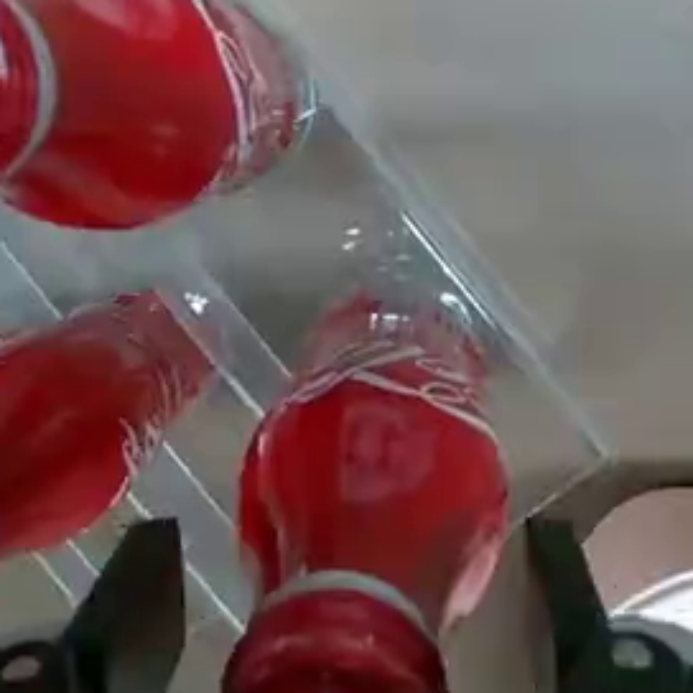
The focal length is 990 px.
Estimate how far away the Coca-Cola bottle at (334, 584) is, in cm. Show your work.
Real span ≈ 3.5 cm
Edges: (253, 574), (478, 603)
Span in the image = √((478 − 253)² + (603 − 574)²) = 227 px
Depth = focal length × real span ÷ span in the image = 990 × 3.5 ÷ 227 = 15.3 cm
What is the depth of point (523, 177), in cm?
43.4
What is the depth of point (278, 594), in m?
0.128
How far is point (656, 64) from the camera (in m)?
0.426
